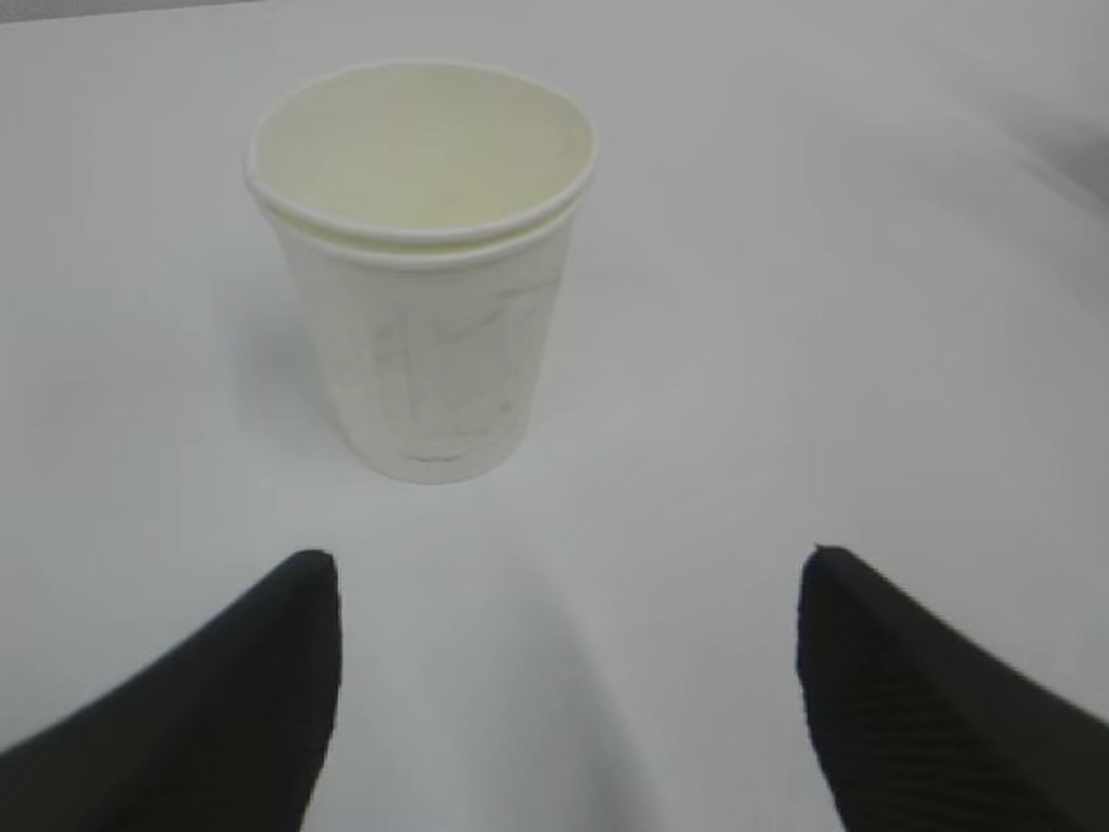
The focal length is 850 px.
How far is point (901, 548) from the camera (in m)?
0.221
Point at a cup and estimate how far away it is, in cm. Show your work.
Location: (418, 186)
Edges: (348, 436), (447, 62)
Apparent span = √((447 − 348)² + (436 − 62)²) = 387 px
Physical span ≈ 9.5 cm
Distance from the camera = focal length × physical span / apparent span = 850 × 9.5 / 387 = 20.9 cm
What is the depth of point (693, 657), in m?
0.195
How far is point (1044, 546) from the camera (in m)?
0.225
